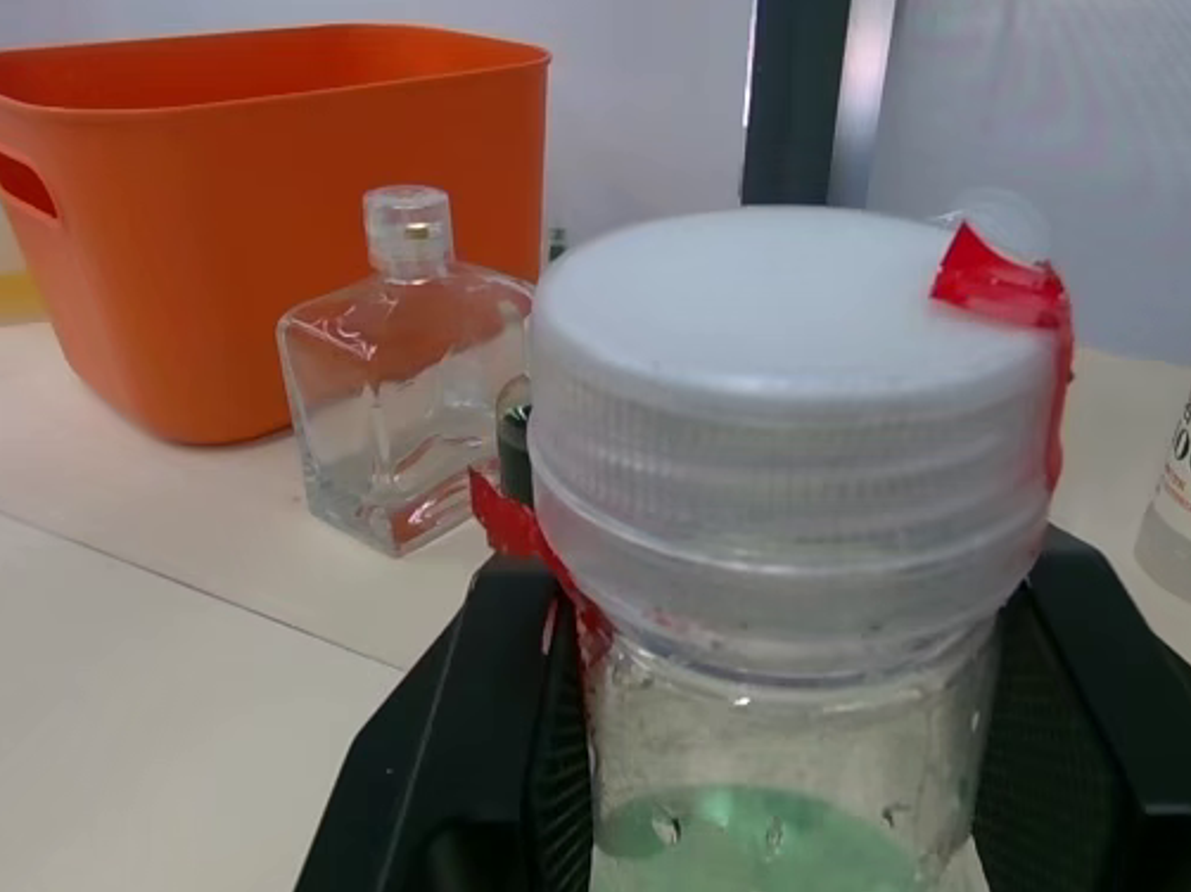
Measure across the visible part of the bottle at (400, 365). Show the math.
True span ≈ 10.9 cm
Edges: (324, 518), (454, 259)
Span in the image = √((454 - 324)² + (518 - 259)²) = 290 px
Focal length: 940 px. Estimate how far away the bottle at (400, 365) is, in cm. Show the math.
Depth = focal length · true span / span in the image = 940 · 10.9 / 290 = 35.3 cm
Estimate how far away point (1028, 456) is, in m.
0.06
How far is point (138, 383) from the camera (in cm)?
38.8
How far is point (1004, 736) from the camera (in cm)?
7.3
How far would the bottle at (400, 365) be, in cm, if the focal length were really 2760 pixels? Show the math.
Depth = focal length · true span / span in the image = 2760 · 10.9 / 290 = 103.7 cm
